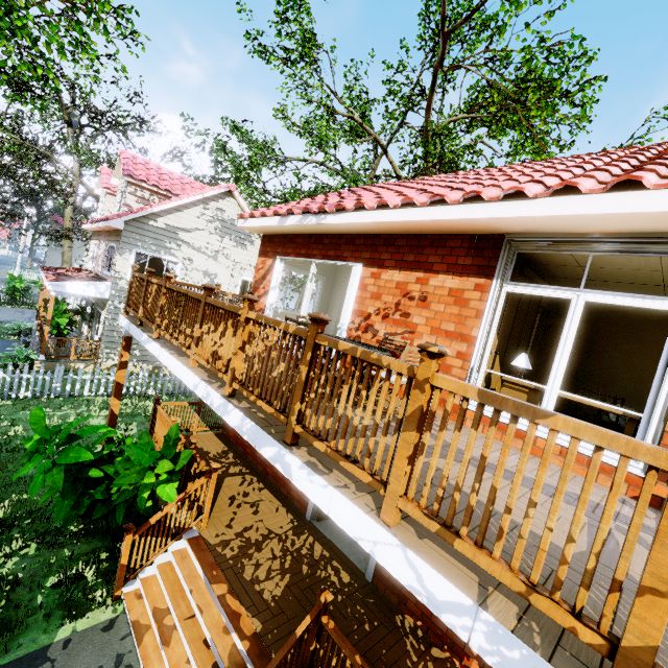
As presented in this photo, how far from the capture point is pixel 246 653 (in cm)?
398

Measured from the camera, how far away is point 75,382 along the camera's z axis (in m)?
12.5

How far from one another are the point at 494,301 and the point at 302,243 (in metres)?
4.73

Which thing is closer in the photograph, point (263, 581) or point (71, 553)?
point (263, 581)

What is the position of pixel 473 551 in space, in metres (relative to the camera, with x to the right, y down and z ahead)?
(0.68, 1.07, 1.64)

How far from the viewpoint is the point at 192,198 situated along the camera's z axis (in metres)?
15.0

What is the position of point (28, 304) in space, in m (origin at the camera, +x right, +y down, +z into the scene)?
(-22.78, -2.22, 24.92)

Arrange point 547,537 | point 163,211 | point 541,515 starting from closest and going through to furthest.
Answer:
point 547,537 → point 541,515 → point 163,211

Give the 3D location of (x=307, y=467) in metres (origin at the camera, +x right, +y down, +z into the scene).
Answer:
(-0.20, 0.98, 2.46)

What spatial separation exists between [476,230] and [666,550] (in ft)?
13.9

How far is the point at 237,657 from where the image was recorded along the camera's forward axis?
405 cm

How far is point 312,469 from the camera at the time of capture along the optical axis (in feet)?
8.00

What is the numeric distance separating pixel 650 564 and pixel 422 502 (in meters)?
0.94

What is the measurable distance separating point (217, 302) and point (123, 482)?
3076mm

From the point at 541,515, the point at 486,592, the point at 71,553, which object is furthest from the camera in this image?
the point at 71,553

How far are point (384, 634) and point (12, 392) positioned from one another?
1227 cm

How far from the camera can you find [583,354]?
7.65m

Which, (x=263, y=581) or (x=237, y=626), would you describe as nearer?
(x=237, y=626)

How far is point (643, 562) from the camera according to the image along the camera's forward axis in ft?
7.36

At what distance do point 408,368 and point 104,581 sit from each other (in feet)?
20.7

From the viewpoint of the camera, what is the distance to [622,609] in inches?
68.6

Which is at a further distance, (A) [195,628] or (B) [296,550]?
(B) [296,550]

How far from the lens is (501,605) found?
61.8 inches
